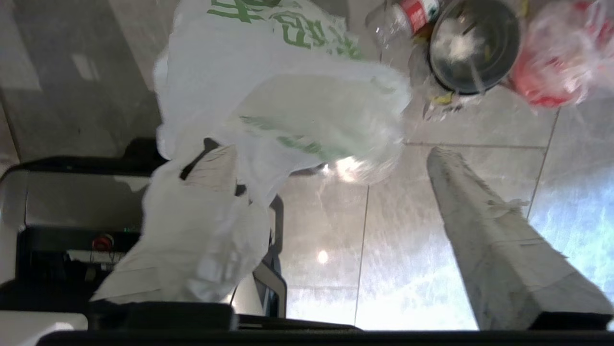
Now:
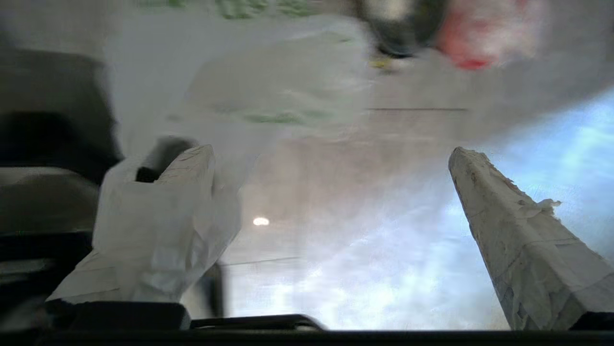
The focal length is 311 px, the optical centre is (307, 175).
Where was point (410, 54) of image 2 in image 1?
[477, 91]
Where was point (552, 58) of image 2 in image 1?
out of view
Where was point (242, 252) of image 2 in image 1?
[303, 276]
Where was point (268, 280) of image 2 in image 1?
[326, 308]
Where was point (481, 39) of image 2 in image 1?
[558, 76]
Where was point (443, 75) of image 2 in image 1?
[515, 112]
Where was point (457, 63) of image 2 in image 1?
[530, 99]
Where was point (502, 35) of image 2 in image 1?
[582, 70]
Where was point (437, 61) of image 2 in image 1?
[508, 98]
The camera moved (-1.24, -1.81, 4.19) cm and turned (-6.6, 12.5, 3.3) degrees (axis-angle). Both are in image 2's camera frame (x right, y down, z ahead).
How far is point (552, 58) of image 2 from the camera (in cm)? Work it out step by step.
Match in image 1: out of view, so can't triangulate
Depth ~ 74.5 cm
